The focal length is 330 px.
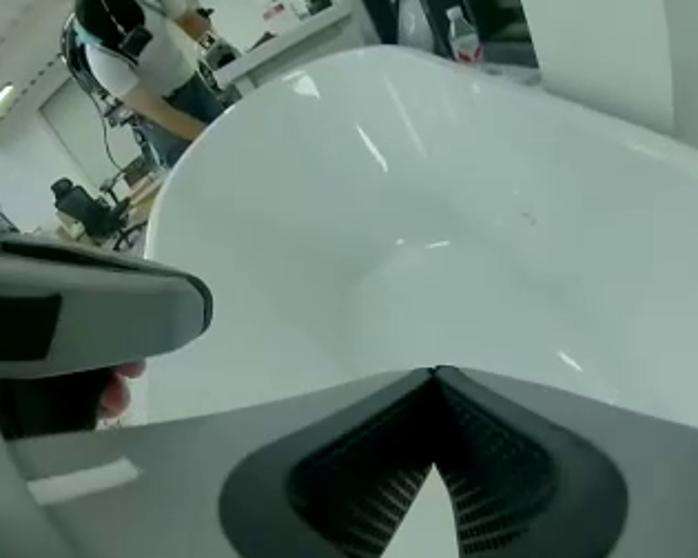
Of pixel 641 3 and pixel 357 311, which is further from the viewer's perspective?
pixel 357 311

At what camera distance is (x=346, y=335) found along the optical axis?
35.31 inches

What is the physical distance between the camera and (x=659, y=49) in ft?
0.528

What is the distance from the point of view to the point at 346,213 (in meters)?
0.978

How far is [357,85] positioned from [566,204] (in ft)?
2.222

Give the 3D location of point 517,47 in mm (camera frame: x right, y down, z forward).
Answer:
(468, -670, 730)

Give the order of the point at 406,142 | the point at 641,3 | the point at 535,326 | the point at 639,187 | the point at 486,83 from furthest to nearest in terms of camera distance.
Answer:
the point at 406,142
the point at 535,326
the point at 486,83
the point at 639,187
the point at 641,3

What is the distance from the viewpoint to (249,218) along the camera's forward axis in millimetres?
917

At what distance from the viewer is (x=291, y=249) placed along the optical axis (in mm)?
963

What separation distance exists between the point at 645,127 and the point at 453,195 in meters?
0.554

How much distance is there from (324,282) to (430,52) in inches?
39.13

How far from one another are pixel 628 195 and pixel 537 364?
39.0cm

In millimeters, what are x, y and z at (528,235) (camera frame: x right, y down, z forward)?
(316, -68, 532)

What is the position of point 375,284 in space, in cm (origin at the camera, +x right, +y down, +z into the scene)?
(7.4, 1.7, 96.4)

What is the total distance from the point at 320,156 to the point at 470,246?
499mm

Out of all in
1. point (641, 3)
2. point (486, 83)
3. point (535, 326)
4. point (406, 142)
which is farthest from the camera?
point (406, 142)

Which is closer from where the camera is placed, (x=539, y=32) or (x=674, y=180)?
(x=674, y=180)

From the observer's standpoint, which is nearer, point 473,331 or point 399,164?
point 473,331

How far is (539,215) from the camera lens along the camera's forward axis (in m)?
0.463

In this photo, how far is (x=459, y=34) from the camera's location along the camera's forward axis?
0.578 metres

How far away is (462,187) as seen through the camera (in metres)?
0.707

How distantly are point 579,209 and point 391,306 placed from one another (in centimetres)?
57.7

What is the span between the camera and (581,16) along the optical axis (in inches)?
8.49
